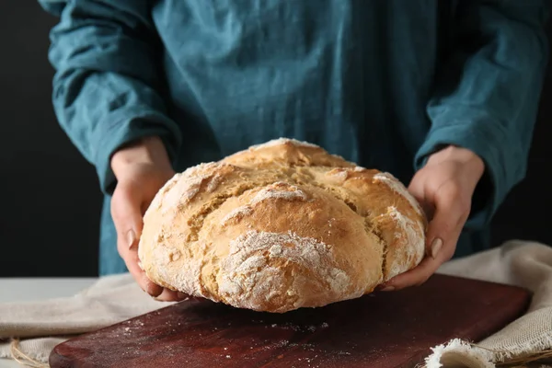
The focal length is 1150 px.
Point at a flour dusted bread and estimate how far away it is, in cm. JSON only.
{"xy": [281, 230], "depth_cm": 103.2}
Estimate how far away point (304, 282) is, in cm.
101.8
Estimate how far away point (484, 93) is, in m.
1.326
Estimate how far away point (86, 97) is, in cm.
140.0
